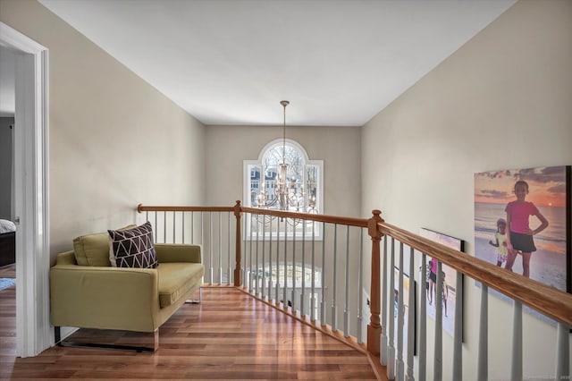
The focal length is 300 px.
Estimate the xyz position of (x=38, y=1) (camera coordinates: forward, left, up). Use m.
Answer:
(2.08, 1.70, 1.30)

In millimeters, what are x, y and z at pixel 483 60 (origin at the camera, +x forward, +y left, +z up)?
(2400, -1566, 1033)

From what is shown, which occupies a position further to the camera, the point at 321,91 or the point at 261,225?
the point at 261,225

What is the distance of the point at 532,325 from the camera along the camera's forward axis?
187cm

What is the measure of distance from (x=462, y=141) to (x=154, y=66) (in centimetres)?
314

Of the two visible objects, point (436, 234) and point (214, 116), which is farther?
point (214, 116)

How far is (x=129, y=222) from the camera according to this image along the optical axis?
11.1ft

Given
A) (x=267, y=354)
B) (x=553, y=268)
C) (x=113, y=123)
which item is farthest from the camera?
(x=113, y=123)

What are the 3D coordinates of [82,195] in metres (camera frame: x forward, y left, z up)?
(2.59, 1.74, -0.04)

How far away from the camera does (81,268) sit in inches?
84.0

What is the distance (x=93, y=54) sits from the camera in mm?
2670

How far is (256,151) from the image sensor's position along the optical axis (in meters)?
6.20

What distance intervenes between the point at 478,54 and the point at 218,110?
12.0 ft

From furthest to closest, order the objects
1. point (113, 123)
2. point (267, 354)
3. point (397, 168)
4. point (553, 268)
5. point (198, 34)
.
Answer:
1. point (397, 168)
2. point (113, 123)
3. point (198, 34)
4. point (267, 354)
5. point (553, 268)

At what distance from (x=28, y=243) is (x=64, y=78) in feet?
4.13

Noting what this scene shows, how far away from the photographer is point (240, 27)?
7.93ft

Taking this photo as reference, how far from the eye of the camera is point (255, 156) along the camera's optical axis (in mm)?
6199

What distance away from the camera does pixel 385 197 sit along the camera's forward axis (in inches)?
188

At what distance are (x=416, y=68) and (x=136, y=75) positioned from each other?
10.1 ft

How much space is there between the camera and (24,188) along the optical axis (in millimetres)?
2033

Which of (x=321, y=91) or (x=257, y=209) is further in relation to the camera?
(x=321, y=91)

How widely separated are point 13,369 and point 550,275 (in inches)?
130

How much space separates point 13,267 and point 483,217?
5916 mm
